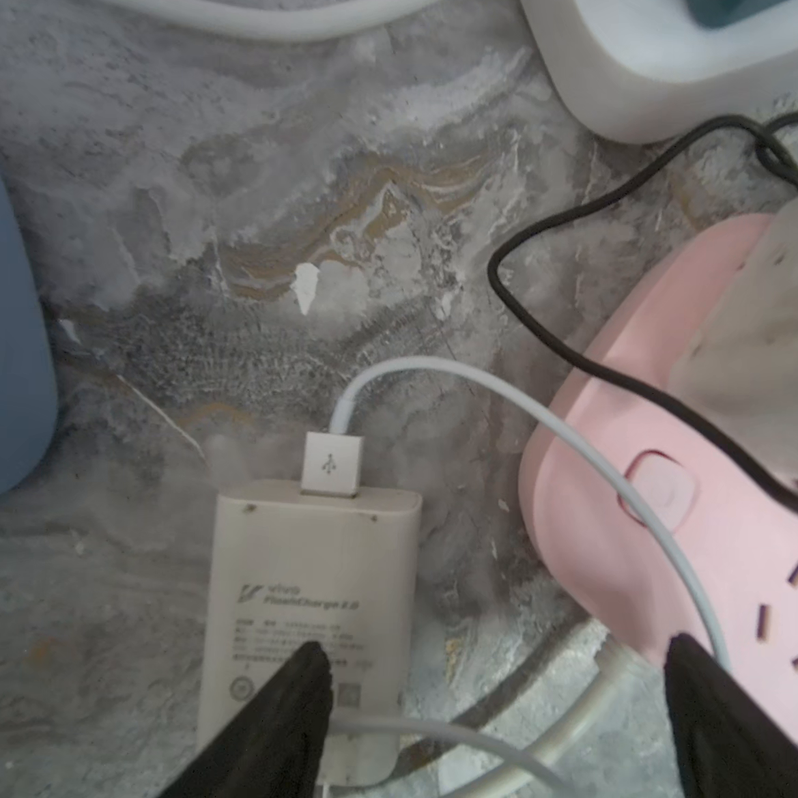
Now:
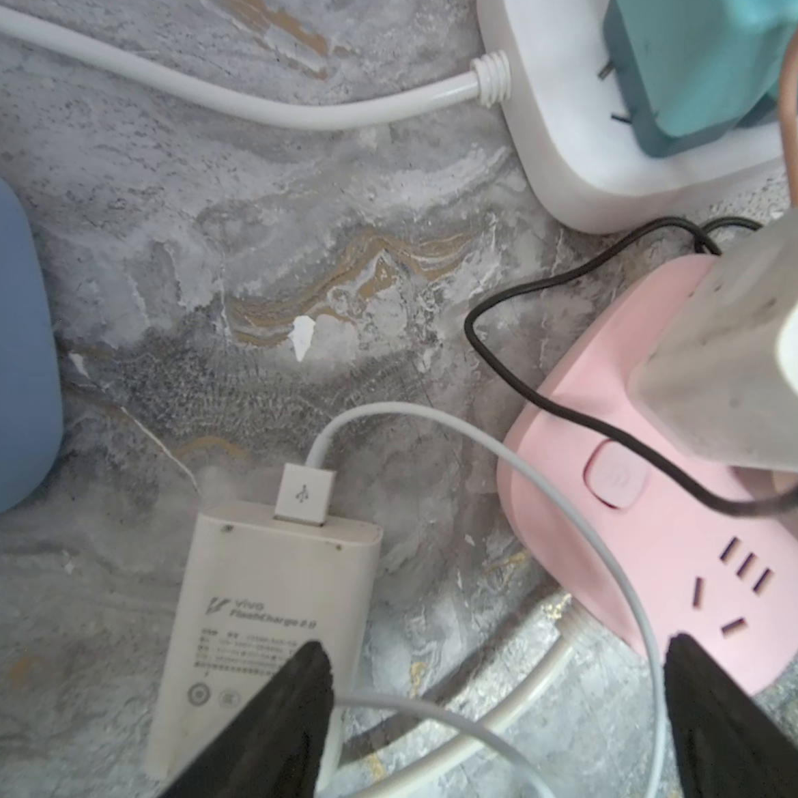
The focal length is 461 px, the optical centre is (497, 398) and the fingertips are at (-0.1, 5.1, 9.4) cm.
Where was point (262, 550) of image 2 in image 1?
[291, 529]
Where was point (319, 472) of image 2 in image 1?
[345, 438]
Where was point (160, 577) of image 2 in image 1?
[174, 555]
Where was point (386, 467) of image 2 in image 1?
[406, 428]
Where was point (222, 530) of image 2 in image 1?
[245, 511]
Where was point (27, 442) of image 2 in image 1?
[18, 417]
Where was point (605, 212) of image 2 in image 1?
[650, 112]
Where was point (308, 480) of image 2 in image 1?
[333, 449]
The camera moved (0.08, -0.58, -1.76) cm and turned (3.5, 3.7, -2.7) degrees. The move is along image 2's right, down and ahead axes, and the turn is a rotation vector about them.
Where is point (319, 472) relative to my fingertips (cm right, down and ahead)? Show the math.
Match in image 1: (345, 438)
Lens distortion: small
Without the rotation = (345, 438) rotated by (-3.5, -3.7, 2.7) degrees = (308, 460)
Parallax in y = 460 - 472 = -12 px
Pixels from centre = 460 - 398 = 62 px
Depth = (focal length · move down - pixels from centre · move ahead) / parallax = (461 · (-0.58) - 62 · (-1.76)) / (-12) = (-267.38 - (-109.12)) / (-12) = -158.26 / (-12) = 13.2 cm
Right of the camera = (x - centre x) · depth / focal length = (319 - 497) · 13.2 / 461 = -5.1 cm
Down from the camera = (y - centre y) · depth / focal length = (472 - 398) · 13.2 / 461 = 2.1 cm
From the fingertips = (right, down, depth) - fingertips = (-5.1, 2.1, 13.2) - (-0.1, 5.1, 9.4) = (-5.0, -3.0, 3.8) cm
Is that point where the fingertips would close? no
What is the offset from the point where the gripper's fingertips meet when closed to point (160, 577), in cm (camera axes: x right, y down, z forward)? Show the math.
Match in image 1: (174, 555)
Lens distortion: small
Without the rotation = (174, 555) rotated by (-3.5, -3.7, 2.7) degrees = (111, 579)
Parallax in x = 111 - 160 = -49 px
Pixels from centre = 111 - 497 = -386 px
Depth = (focal length · move right - pixels from centre · move ahead) / parallax = (461 · 0.08 - (-386) · (-1.76)) / (-49) = (36.88 - 679.36) / (-49) = -642.48 / (-49) = 13.1 cm
Right of the camera ≈ -9.6 cm
Down from the camera ≈ 4.7 cm
From the fingertips = (right, down, depth) - fingertips = (-9.6, 4.7, 13.1) - (-0.1, 5.1, 9.4) = (-9.5, -0.4, 3.7) cm
Is that point where the fingertips would close? no
